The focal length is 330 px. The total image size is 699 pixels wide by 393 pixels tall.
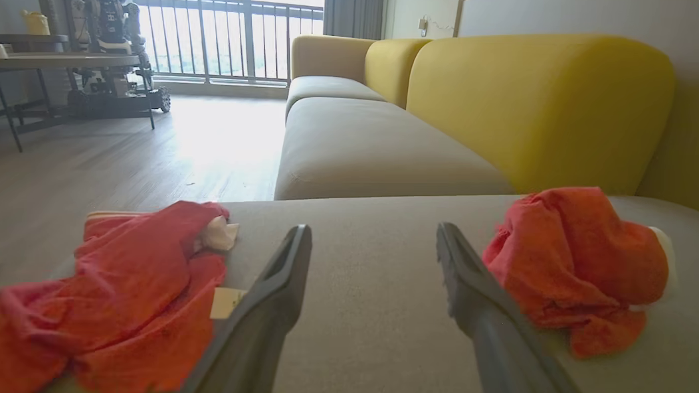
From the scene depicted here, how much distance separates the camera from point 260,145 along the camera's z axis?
2.125 metres

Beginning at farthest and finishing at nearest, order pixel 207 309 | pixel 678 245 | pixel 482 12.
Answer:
pixel 482 12 > pixel 678 245 > pixel 207 309

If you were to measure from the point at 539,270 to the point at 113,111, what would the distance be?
10.200ft

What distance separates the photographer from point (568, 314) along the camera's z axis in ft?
0.830

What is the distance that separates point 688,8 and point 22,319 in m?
1.222

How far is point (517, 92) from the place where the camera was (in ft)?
2.763

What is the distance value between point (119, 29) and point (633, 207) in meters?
3.148

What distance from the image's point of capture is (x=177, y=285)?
11.42 inches

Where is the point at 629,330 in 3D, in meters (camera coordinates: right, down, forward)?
(0.241, 0.116, 0.253)

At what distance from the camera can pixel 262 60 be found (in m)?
3.882

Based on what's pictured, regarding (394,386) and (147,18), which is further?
(147,18)

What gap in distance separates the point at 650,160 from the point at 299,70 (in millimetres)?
2660

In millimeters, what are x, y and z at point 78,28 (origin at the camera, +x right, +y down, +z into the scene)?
(-1944, -1204, 2389)

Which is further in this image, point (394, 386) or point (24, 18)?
point (24, 18)

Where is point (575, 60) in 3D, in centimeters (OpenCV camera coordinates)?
(50.4, -30.4, 68.7)

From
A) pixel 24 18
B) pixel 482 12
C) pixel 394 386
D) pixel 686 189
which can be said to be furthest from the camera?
pixel 24 18

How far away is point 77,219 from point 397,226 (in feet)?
4.215

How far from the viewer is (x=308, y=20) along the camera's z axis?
3768 mm

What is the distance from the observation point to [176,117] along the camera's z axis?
2.681 metres

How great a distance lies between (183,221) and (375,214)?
0.250 m

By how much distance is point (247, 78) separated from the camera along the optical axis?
3.922m

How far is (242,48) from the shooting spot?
3804 mm
